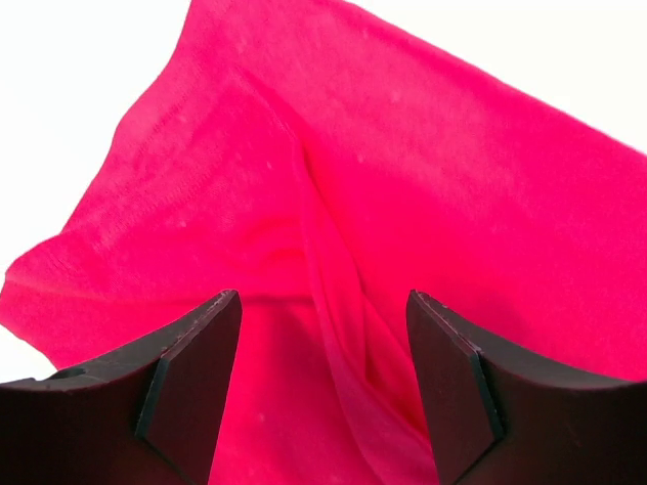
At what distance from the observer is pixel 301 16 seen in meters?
0.197

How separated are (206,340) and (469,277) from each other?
114 mm

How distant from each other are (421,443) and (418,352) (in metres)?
0.066

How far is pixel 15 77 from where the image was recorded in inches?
9.73

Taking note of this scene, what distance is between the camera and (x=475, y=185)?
0.568 feet

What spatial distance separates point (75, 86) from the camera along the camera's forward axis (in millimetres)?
234

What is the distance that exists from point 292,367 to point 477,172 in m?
0.122

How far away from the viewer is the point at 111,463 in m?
0.064

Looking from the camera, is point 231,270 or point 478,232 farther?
point 231,270

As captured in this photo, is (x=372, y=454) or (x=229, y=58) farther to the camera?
(x=229, y=58)

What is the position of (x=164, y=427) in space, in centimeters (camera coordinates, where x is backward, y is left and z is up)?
(-8.1, 3.2, -3.8)

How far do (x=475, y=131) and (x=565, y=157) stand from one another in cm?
3.7

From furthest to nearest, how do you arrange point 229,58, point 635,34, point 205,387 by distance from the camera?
point 229,58 > point 635,34 > point 205,387

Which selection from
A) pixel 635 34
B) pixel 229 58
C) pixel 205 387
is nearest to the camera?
pixel 205 387

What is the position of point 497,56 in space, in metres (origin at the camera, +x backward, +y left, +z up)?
(-0.175, -0.076, 0.081)

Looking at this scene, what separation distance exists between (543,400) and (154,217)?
0.651ft

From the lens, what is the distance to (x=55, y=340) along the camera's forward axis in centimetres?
22.0

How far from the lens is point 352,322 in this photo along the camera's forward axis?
0.181 m

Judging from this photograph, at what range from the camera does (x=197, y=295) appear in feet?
0.657

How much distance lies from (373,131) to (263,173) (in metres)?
0.056

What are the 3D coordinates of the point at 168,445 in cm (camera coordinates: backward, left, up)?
(-8.3, 3.2, -4.2)

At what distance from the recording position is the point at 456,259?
174 millimetres
